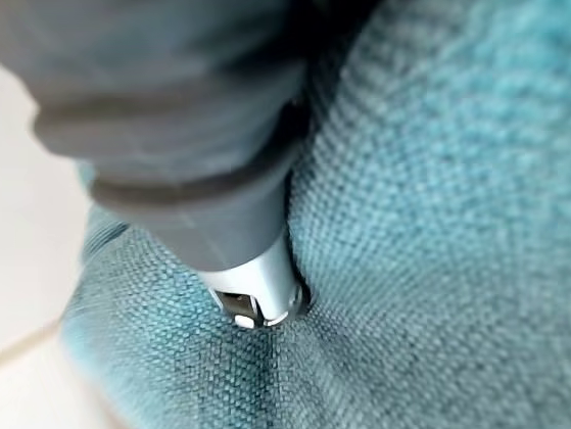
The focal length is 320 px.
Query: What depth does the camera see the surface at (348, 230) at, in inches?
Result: The surface at (348, 230) sits 3.0 inches from the camera.
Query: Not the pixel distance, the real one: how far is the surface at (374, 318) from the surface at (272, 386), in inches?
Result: The direct distance between the surface at (374, 318) and the surface at (272, 386) works out to 1.4 inches.
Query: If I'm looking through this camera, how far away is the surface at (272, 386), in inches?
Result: In camera coordinates, the surface at (272, 386) has a depth of 3.6 inches.
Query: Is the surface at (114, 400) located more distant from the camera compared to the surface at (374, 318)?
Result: yes
